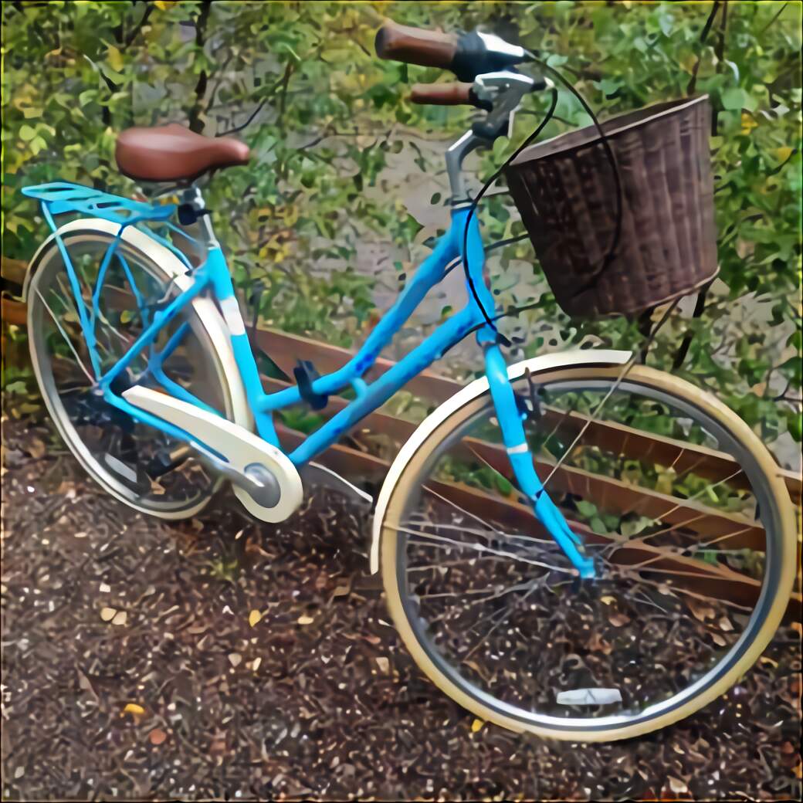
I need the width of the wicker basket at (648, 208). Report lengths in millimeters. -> About 371 millimeters
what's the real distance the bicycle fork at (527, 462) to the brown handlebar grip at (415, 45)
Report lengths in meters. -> About 0.676 meters
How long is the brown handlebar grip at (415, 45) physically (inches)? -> About 4.7 inches
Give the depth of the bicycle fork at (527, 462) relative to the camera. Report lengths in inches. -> About 71.1 inches
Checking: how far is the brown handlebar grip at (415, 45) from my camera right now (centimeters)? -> About 162.6 centimeters
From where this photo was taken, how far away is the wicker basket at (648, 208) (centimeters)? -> About 161.7 centimeters
